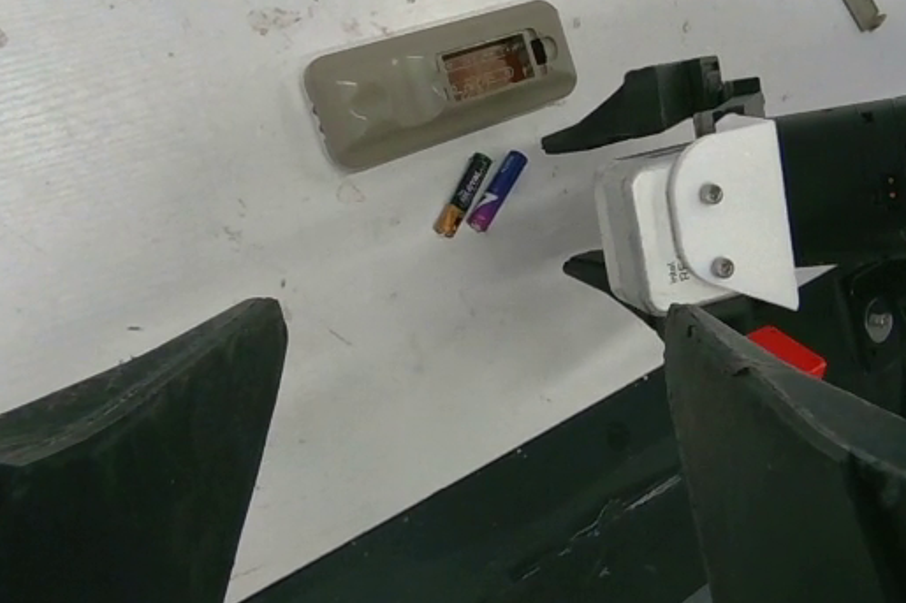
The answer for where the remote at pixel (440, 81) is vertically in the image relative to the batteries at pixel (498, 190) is up.
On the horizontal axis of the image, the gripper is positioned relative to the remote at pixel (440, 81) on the right.
